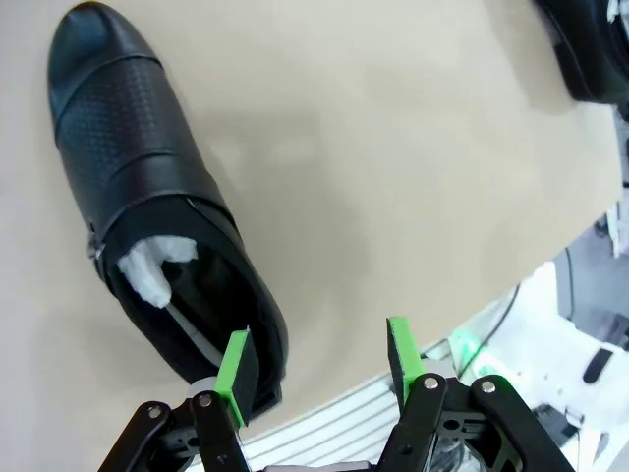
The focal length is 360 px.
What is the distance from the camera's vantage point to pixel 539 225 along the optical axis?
33.0cm

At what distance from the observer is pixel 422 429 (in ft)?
0.280

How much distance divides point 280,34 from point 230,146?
88mm

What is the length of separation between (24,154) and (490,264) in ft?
1.334

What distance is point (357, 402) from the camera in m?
0.472

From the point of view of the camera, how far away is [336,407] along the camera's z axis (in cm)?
46.3

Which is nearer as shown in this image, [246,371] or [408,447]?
[408,447]

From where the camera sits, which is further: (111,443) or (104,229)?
(111,443)

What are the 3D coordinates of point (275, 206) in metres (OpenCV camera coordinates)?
(-0.030, -0.024, 0.248)

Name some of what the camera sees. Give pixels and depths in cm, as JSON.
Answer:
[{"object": "white stuffing", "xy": [151, 270], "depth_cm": 16.7}]

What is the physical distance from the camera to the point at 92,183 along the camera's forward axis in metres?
0.155

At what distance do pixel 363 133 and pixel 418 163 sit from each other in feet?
0.174

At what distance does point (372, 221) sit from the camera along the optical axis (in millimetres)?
272

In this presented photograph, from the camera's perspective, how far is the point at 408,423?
0.291 feet

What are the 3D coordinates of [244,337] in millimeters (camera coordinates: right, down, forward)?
(-29, 37, 134)

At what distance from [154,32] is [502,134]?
30.3cm

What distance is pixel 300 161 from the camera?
247 mm
